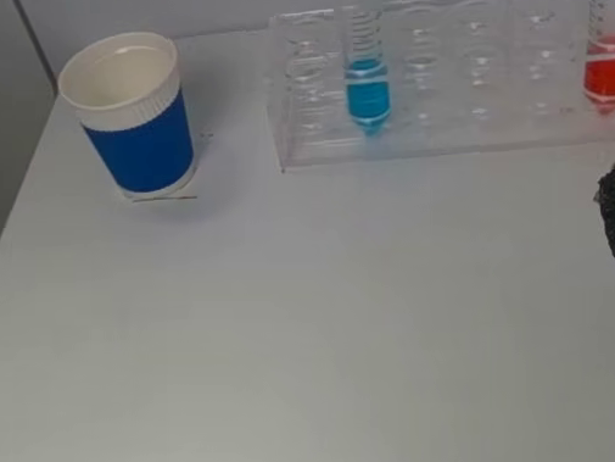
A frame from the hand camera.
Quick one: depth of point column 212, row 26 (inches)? 26.5
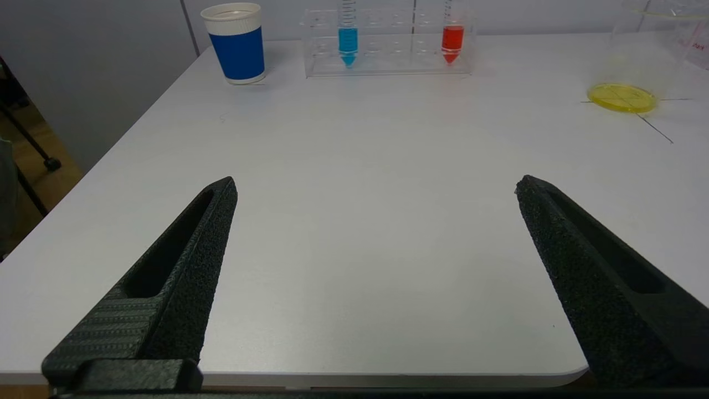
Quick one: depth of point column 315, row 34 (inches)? 21.6
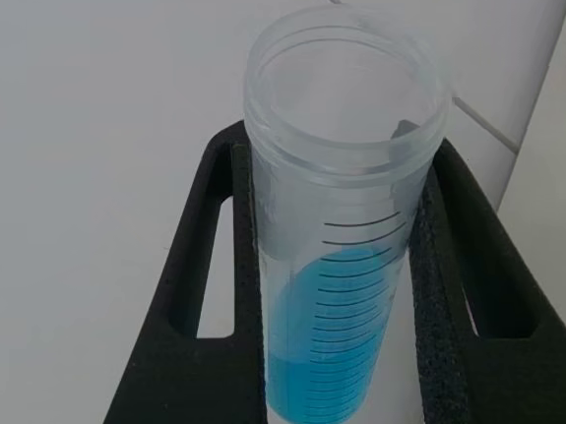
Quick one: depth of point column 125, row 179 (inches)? 13.2
